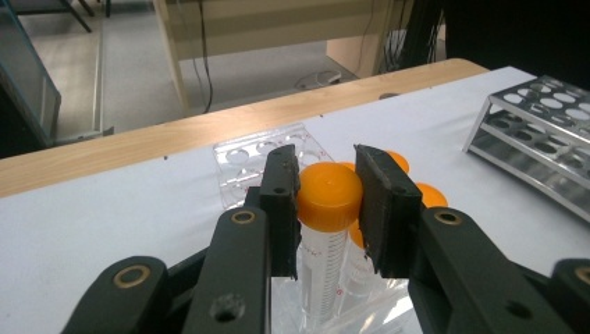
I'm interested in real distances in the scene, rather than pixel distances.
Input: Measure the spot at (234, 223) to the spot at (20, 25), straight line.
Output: Approximately 1915 millimetres
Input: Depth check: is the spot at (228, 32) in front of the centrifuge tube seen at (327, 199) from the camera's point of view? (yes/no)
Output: No
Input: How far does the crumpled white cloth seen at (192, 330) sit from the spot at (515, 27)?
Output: Not visible
